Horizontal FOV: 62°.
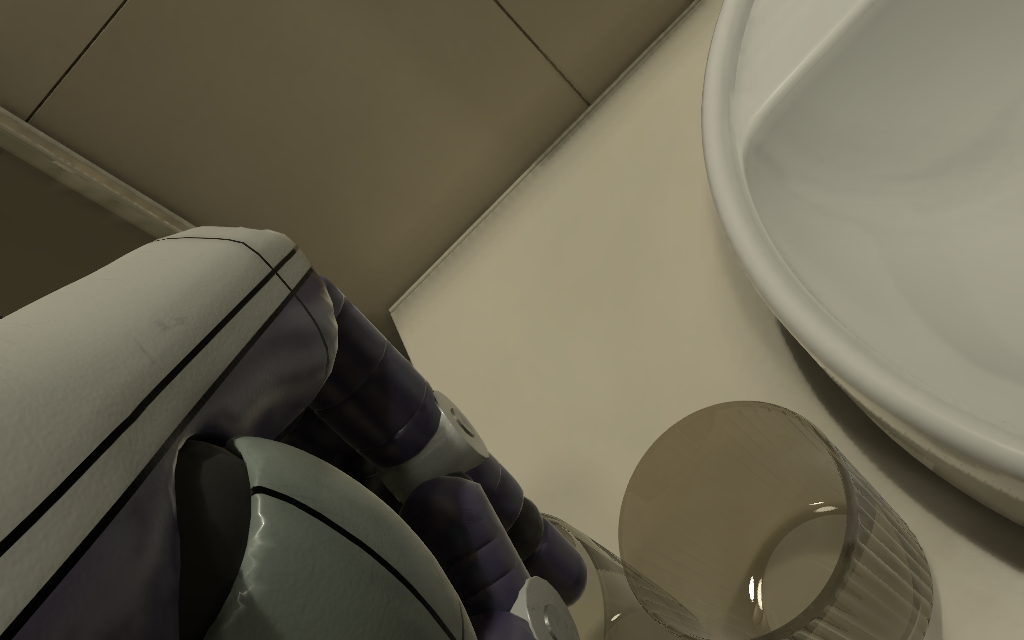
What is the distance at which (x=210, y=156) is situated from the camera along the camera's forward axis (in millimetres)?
507

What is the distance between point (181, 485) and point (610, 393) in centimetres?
38.5

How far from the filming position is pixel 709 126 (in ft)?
1.266

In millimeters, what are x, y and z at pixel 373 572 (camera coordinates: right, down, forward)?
(-14, 25, 84)

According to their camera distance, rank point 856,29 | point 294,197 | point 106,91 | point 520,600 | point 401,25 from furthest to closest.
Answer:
1. point 294,197
2. point 401,25
3. point 106,91
4. point 856,29
5. point 520,600

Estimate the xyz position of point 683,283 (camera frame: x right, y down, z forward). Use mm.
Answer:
(93, -20, 457)

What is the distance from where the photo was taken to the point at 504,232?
0.578 metres

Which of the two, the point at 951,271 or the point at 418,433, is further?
the point at 951,271

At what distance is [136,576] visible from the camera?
6.5 cm

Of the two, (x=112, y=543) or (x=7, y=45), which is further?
(x=7, y=45)

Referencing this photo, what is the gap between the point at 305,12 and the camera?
1.569 feet

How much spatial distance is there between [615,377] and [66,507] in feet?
1.322

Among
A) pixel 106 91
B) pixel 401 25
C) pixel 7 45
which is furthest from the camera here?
pixel 401 25

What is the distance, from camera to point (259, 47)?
0.480 meters

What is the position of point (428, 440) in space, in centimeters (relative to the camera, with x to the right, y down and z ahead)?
(-1.4, 2.0, 14.3)

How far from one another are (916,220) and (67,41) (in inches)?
17.49

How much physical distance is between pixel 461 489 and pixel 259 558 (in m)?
0.060

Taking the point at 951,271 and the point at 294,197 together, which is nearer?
the point at 951,271

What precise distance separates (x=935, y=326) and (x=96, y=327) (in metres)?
0.359

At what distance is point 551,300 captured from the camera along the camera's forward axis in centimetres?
51.6

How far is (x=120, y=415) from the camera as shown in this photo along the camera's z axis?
2.91 inches

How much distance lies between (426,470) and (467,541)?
1.8 centimetres

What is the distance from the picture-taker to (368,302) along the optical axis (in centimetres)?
60.9
